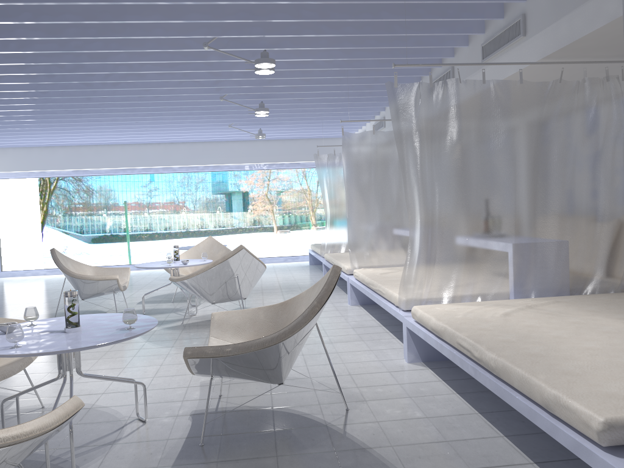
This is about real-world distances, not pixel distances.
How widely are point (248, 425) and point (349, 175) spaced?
3542 millimetres

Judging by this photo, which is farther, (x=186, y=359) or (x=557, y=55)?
(x=557, y=55)

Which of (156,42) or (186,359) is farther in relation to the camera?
(156,42)

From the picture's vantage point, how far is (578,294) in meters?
3.82

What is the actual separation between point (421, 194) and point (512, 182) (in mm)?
628

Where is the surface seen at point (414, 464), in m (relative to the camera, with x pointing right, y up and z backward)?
(0.42, -0.93, -2.19)

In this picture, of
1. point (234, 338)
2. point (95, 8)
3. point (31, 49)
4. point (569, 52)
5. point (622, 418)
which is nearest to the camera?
point (622, 418)

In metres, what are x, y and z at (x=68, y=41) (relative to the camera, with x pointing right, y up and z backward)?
(-2.03, 1.61, -4.51)

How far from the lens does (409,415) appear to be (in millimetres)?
2696

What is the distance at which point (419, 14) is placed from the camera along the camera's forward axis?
162 inches

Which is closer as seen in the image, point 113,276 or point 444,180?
point 444,180

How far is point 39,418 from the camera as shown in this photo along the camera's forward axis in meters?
1.57

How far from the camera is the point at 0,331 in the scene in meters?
2.55

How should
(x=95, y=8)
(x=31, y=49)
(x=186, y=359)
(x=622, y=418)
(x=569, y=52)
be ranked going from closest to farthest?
1. (x=622, y=418)
2. (x=186, y=359)
3. (x=569, y=52)
4. (x=95, y=8)
5. (x=31, y=49)

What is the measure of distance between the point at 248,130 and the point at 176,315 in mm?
4739

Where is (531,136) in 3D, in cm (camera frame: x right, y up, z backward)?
(150, 67, -371)

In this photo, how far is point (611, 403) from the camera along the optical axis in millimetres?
1692

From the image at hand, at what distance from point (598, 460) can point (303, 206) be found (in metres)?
11.1

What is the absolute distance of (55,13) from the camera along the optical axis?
383cm

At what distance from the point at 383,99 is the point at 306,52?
2.44 metres

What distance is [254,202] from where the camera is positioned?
1243 cm

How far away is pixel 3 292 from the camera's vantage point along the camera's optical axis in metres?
8.10

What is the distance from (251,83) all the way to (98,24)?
2108 mm
